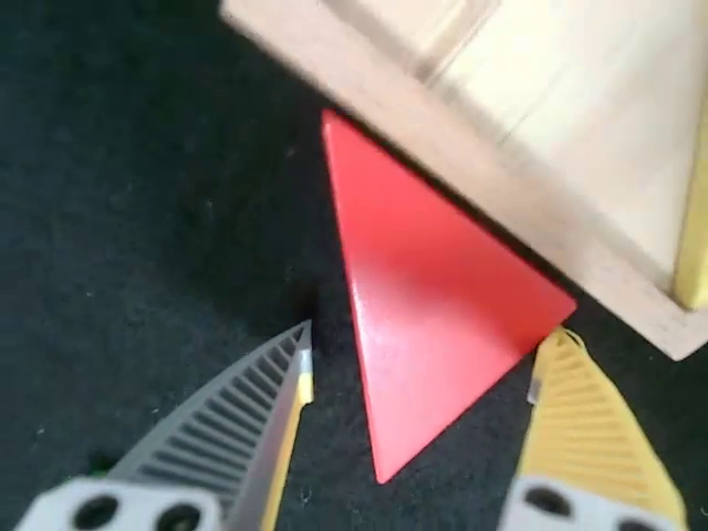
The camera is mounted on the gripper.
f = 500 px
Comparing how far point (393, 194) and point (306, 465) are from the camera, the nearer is point (393, 194).
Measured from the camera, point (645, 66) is 9.0 centimeters away.
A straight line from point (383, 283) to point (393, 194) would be 1.9 centimeters long.
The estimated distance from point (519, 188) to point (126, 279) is 8.2 centimeters.
